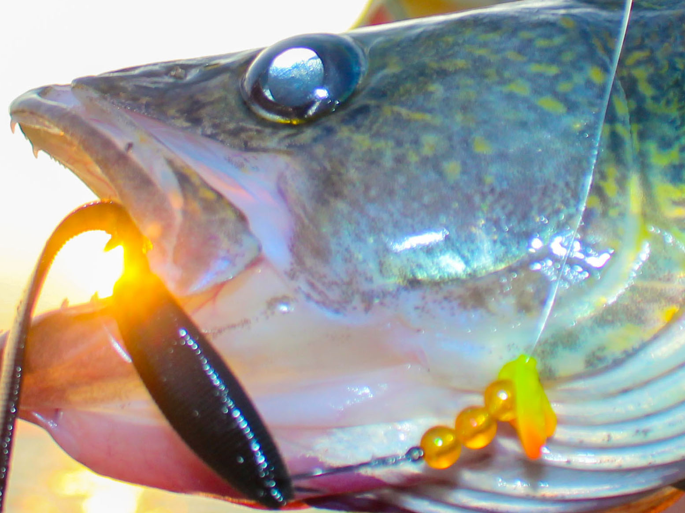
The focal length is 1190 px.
Q1. What depth does the camera see the black soft plastic lure at in cm? A rough figure will do.
A1. About 18 cm.

